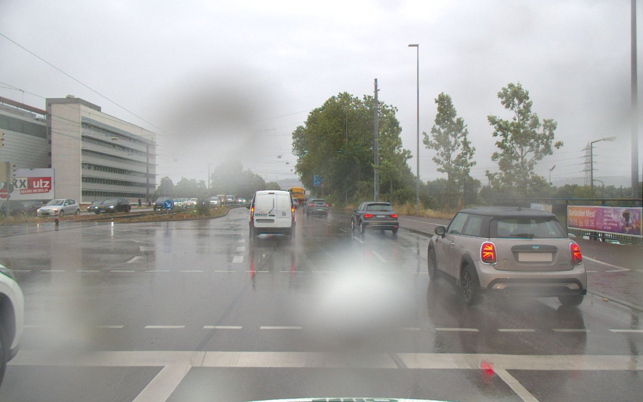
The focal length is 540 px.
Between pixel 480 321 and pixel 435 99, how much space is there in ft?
105

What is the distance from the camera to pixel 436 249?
10.4 m

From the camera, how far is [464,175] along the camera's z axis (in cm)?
3654

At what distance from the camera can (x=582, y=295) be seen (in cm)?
728

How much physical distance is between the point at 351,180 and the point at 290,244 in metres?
45.4

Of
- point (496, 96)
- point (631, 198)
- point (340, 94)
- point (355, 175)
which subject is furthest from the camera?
point (340, 94)

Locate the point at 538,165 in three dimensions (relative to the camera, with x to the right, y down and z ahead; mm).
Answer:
(10275, -1485, 26228)

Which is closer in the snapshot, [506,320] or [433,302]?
[506,320]

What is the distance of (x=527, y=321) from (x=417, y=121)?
3405 cm

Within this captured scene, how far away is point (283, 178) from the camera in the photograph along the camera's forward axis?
19.8 metres

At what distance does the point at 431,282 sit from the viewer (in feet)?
33.9

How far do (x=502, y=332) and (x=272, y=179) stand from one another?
1333cm

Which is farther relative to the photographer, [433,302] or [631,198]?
[631,198]

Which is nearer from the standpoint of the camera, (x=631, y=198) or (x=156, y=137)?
(x=631, y=198)

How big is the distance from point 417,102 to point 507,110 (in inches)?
535

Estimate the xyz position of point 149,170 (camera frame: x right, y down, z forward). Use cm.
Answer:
(-1115, -166, 3400)

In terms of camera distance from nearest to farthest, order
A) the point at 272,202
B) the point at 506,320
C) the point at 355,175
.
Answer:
the point at 506,320, the point at 272,202, the point at 355,175

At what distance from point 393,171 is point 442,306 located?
4306cm

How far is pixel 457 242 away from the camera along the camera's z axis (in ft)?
29.6

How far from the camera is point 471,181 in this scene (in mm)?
36969

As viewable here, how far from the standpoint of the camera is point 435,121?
37.7 meters

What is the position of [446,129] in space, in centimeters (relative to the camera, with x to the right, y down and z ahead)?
(821, -443, 3708)

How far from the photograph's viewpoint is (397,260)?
2310 cm
